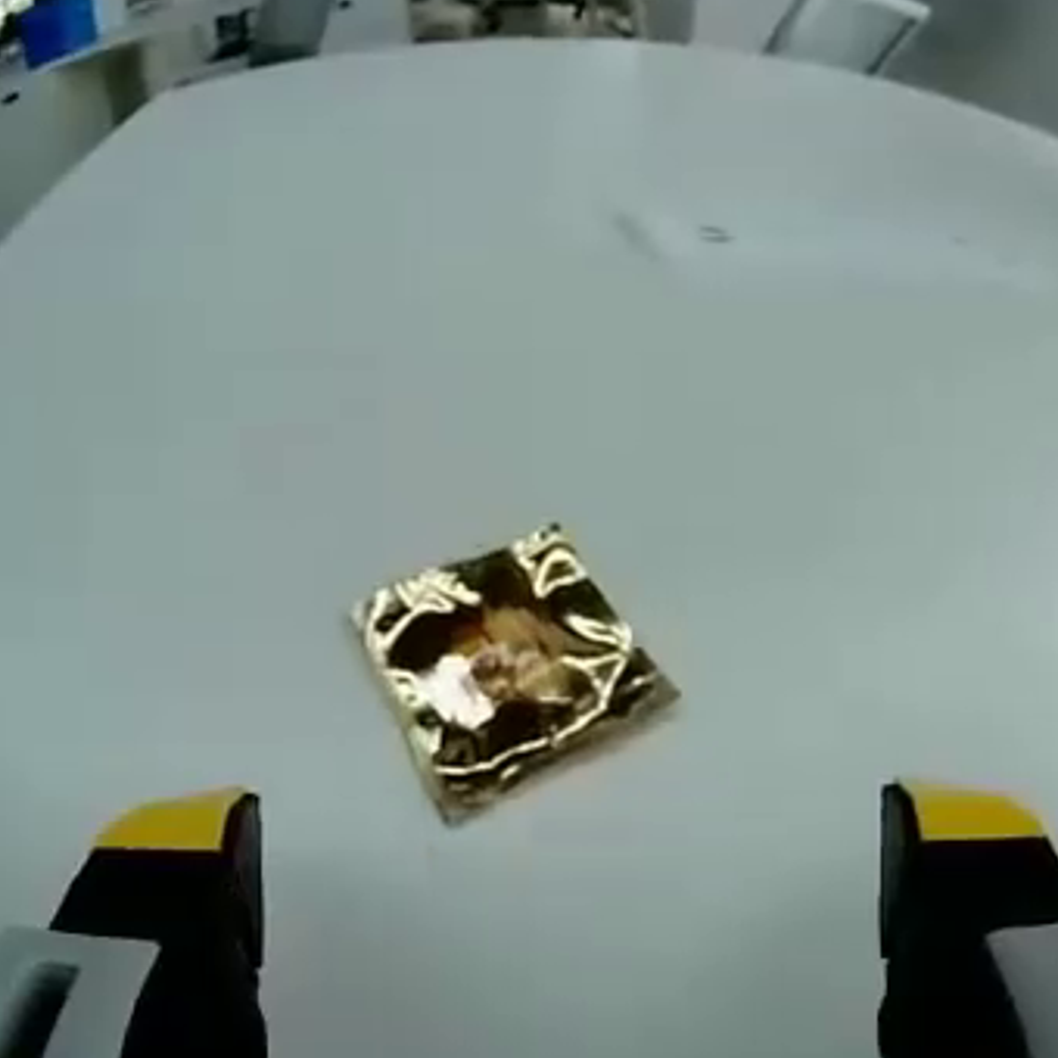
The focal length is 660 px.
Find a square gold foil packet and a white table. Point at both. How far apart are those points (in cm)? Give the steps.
Square gold foil packet: at (511, 673), depth ≈ 15.9 cm
White table: at (888, 468), depth ≈ 21.1 cm
Difference across the image ≈ 14.0 cm
Depth difference = 21.1 − 15.9 = 5.2 cm
Total distance = √(difference across the image² + depth difference²) = √(14.0² + 5.2²) = 14.9 cm
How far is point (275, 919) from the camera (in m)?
0.118
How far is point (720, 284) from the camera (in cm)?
28.0
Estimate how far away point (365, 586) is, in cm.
17.6
